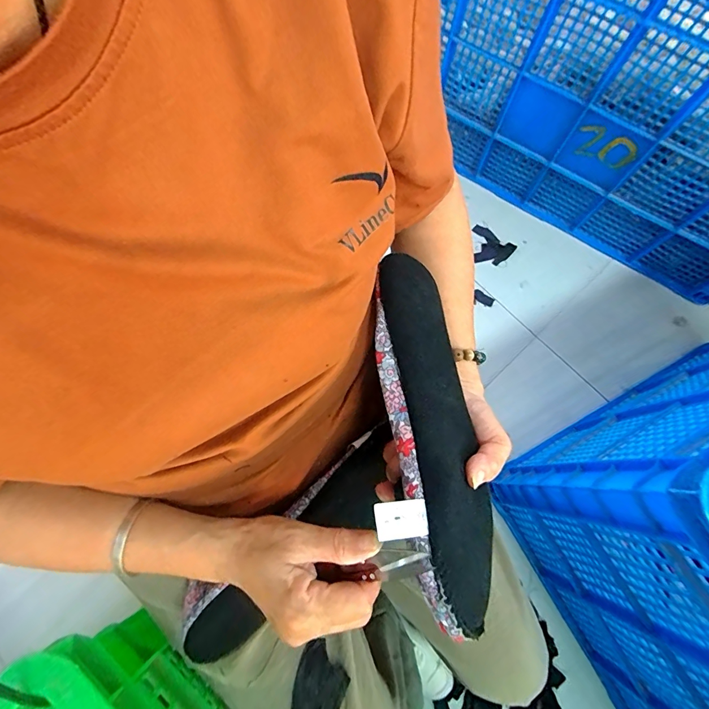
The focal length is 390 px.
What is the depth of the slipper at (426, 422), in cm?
29.7
